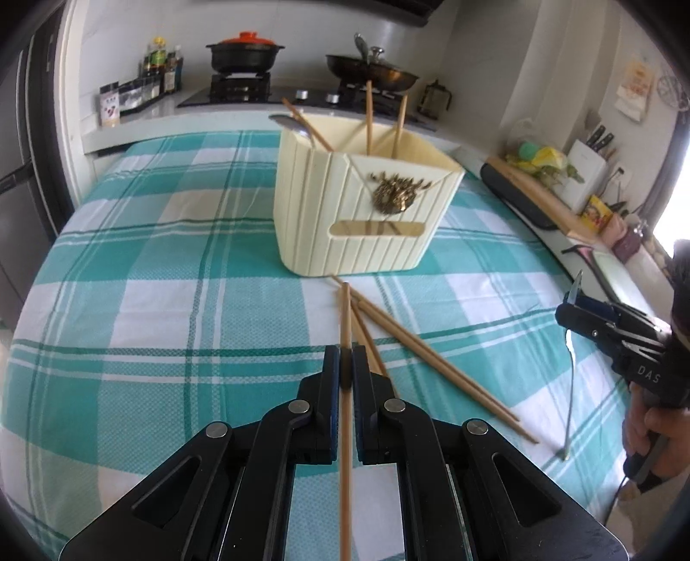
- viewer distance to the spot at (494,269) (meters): 0.346
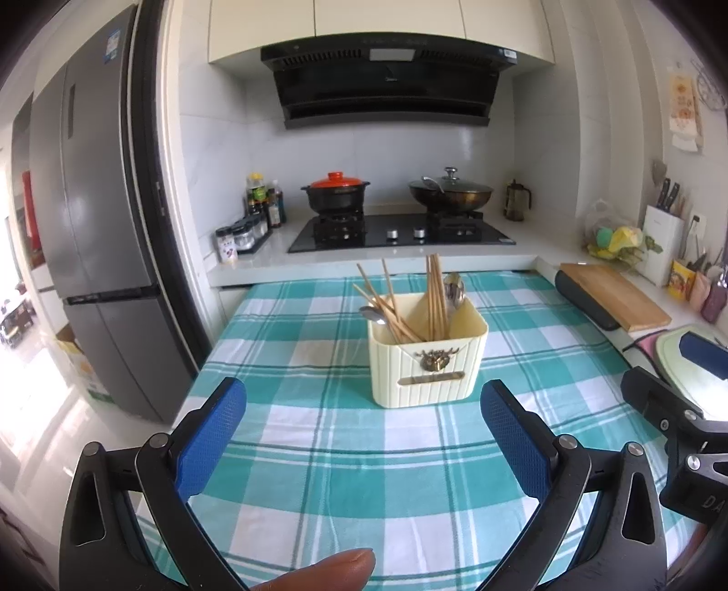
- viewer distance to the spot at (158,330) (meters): 0.814
